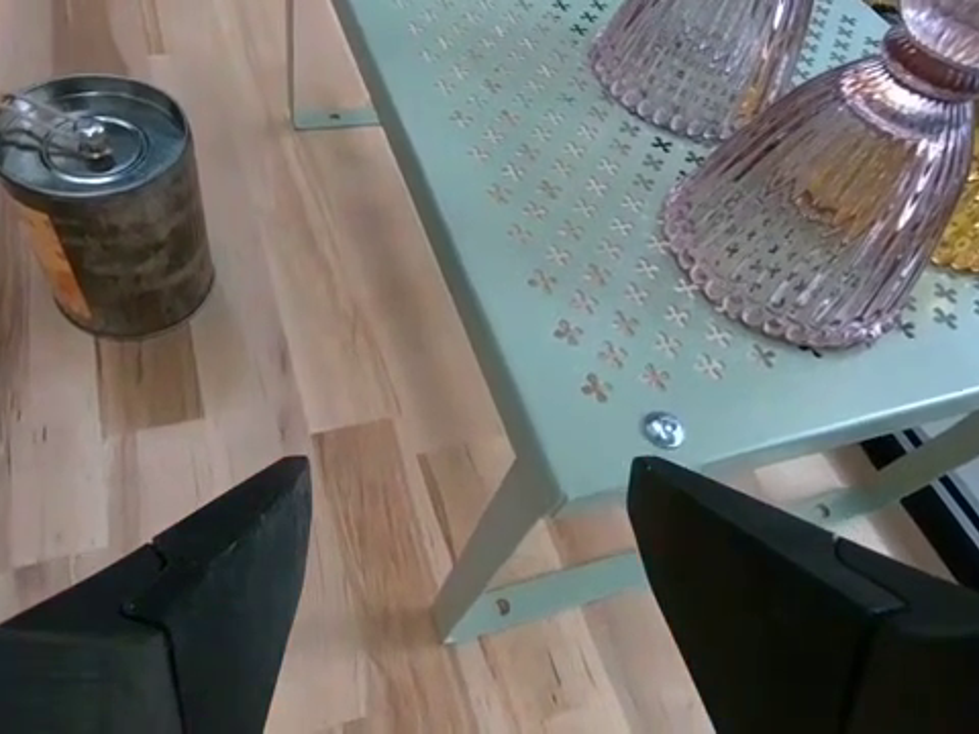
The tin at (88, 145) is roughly 0.073 meters across.
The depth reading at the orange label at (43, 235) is 0.258 meters.
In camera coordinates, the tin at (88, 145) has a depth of 0.256 meters.
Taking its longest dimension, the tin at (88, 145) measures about 0.111 meters.
